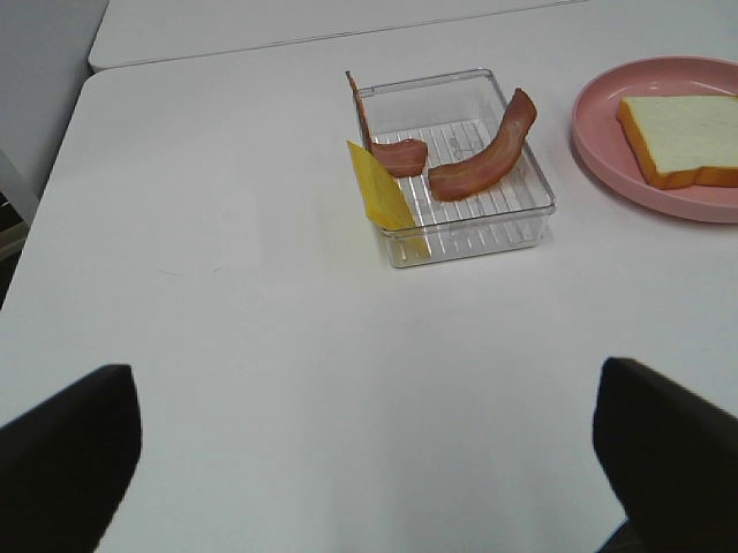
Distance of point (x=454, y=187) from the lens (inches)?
roughly 19.5 inches
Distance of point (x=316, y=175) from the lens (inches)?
roughly 21.1 inches
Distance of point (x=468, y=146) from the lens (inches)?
roughly 21.4 inches
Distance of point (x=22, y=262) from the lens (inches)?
roughly 19.5 inches
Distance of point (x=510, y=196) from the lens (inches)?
roughly 19.5 inches
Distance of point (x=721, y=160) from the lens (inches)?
roughly 18.1 inches
